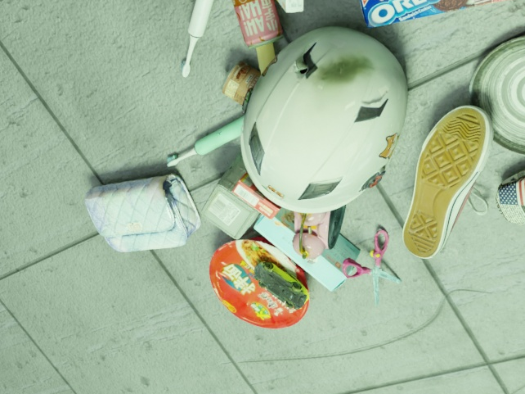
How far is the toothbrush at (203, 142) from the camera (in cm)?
125.6
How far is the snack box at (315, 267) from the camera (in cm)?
125.0
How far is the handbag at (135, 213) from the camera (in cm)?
136.7
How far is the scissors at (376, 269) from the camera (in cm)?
122.8
